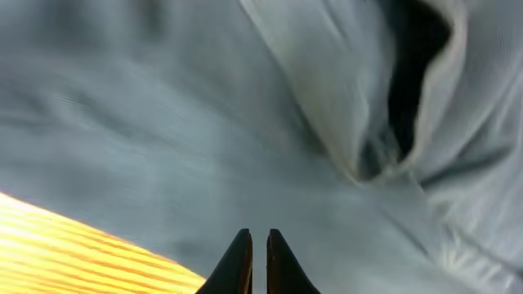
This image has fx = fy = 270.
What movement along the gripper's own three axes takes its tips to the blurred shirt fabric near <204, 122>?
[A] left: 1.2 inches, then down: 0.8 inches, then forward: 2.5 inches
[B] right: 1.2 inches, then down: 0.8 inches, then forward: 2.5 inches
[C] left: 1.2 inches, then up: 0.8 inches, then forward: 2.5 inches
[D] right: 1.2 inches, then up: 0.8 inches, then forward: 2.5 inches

[C]

